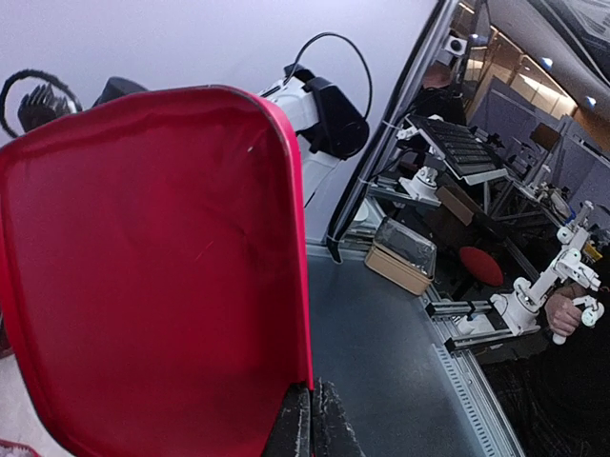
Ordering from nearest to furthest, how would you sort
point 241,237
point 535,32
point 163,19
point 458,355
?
point 241,237 < point 163,19 < point 458,355 < point 535,32

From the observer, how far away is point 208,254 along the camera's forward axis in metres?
0.111

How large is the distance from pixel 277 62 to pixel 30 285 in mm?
560

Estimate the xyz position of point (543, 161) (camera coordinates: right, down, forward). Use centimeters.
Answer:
(226.9, -64.9, 261.4)

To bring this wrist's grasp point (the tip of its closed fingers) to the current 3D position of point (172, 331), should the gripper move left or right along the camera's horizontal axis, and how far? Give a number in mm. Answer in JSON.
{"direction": "left", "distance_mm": 52}

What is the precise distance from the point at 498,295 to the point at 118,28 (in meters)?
1.152

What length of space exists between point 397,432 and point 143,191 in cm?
58.0

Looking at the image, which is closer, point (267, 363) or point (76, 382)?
point (267, 363)

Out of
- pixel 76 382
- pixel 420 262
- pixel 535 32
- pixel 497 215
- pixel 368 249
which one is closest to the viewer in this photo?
pixel 76 382

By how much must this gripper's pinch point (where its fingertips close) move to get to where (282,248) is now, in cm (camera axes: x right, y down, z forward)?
(-0.8, -4.5, 0.7)

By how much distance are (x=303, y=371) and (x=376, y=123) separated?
0.672m

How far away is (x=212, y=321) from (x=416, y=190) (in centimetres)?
134.9

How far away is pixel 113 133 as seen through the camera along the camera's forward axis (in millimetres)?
111

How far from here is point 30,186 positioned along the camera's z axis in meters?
0.122

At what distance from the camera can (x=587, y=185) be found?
250.9 centimetres

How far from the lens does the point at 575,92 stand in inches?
121.85

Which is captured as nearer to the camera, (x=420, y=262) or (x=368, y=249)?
(x=420, y=262)

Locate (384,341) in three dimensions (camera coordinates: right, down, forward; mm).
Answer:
(167, 238, 676)

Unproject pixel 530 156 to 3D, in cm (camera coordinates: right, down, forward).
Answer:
(229.5, -74.4, 286.1)

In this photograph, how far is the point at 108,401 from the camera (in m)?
0.129

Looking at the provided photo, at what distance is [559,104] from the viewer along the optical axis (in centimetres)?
315.3

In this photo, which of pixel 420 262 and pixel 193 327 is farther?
pixel 420 262

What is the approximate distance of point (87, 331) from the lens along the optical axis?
0.126 meters

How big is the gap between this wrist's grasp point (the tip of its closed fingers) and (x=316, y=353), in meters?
0.532

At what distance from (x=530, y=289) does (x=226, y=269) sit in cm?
102.7

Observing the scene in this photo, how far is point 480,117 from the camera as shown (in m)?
3.435

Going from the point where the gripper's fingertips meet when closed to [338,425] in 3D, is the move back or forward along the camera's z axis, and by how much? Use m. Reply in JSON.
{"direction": "back", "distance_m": 0.025}
